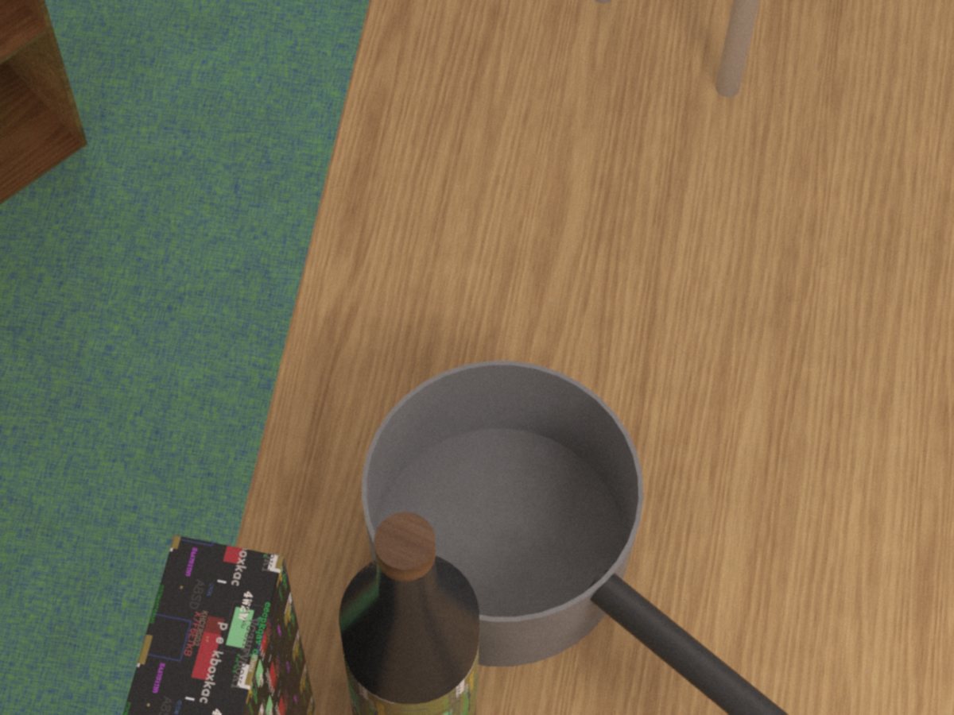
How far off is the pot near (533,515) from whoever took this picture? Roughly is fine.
~1.3 meters.
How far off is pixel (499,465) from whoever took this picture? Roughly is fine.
~1.4 meters.
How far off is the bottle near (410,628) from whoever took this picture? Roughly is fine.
~1.1 meters.
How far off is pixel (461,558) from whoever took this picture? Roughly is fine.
~1.3 meters.
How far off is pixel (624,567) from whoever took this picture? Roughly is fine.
~1.3 meters.
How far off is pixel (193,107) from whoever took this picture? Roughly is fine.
~2.6 meters.
